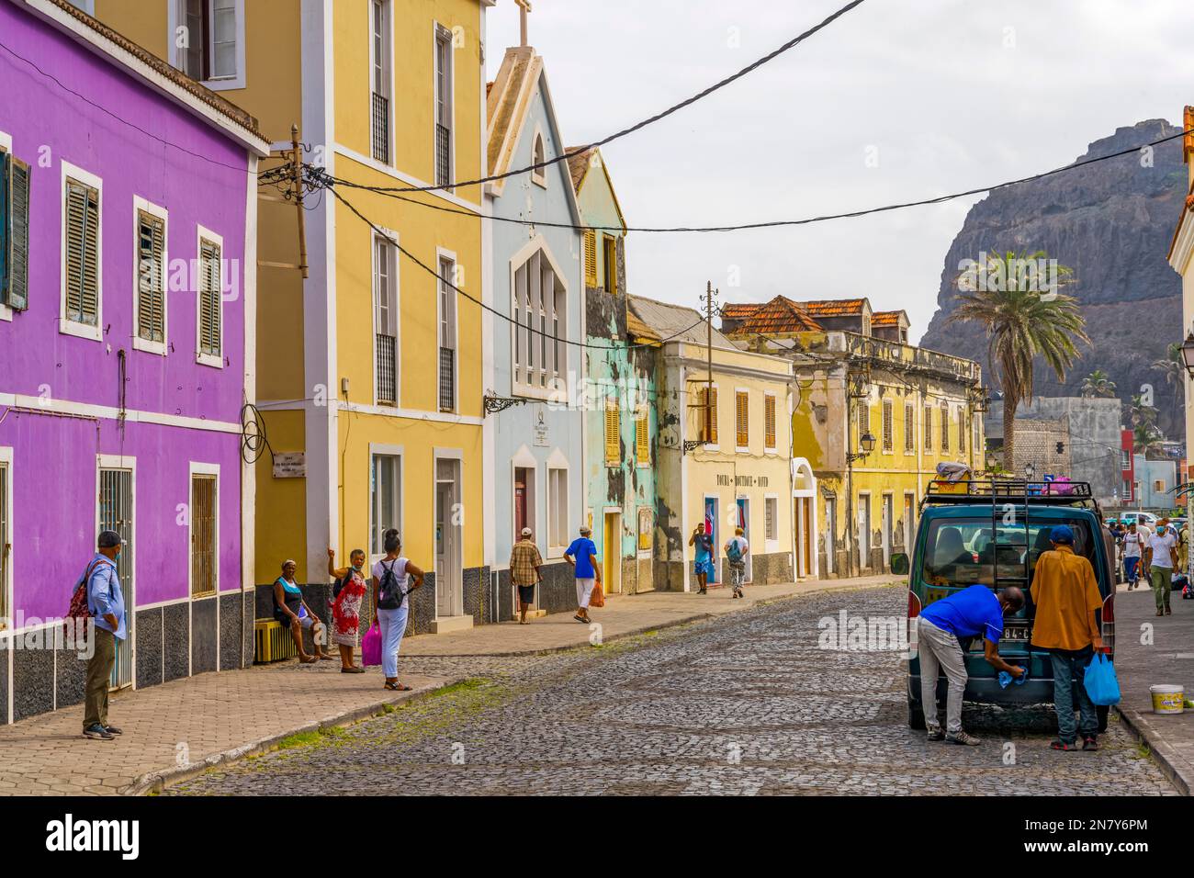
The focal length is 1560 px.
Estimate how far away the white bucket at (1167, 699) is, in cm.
1369.5
